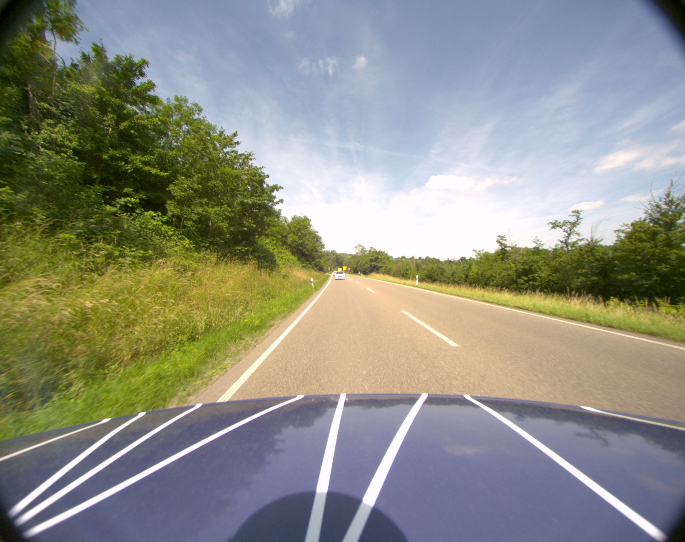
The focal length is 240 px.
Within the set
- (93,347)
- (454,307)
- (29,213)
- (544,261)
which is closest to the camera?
(93,347)

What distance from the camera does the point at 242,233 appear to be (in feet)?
58.4

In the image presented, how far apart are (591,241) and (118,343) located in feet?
88.0

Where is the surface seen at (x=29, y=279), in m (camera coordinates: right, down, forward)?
(-5.90, 0.12, 4.52)

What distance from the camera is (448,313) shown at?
906 centimetres

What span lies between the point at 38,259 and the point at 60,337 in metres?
2.78

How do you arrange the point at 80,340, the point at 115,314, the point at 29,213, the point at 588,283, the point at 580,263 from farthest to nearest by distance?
1. the point at 580,263
2. the point at 588,283
3. the point at 29,213
4. the point at 115,314
5. the point at 80,340

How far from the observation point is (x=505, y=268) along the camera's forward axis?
92.8 feet

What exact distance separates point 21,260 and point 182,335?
127 inches

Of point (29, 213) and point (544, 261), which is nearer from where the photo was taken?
point (29, 213)

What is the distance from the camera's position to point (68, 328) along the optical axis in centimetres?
396

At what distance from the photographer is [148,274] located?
704 centimetres

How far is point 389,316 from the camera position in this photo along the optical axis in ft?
29.1

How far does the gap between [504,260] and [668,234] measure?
1749cm

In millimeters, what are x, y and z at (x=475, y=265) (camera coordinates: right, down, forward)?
(17052, -1068, 31202)

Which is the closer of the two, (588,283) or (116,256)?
(116,256)

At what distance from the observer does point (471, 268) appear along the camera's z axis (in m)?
34.2

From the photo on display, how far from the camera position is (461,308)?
1025 cm

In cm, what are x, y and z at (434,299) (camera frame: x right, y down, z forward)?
(507, 146, 1341)

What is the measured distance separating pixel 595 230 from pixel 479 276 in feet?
43.4

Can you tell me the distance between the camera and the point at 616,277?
16.8 meters

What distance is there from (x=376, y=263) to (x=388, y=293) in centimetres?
4591

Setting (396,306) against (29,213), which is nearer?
(29,213)
